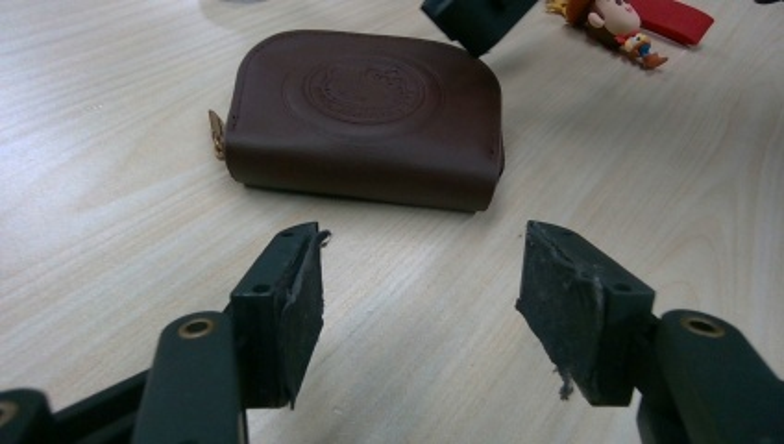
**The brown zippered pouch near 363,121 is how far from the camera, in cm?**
14.9 centimeters

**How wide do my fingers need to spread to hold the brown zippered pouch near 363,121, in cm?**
10.2 centimeters

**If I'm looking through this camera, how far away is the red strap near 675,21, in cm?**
27.5 centimeters

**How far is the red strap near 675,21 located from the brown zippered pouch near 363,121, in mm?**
263 millimeters

